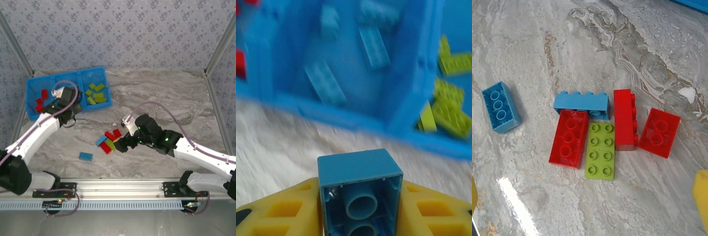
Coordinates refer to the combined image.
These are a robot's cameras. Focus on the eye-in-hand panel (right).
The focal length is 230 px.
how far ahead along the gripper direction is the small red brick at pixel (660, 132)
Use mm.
133 mm
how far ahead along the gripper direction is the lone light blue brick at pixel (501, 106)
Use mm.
190 mm
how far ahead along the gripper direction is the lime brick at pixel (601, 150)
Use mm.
136 mm
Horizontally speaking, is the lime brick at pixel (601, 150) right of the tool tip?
Yes
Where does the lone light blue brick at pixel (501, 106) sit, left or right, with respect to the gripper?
Left
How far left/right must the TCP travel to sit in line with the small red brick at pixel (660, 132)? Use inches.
3.3 in to the right
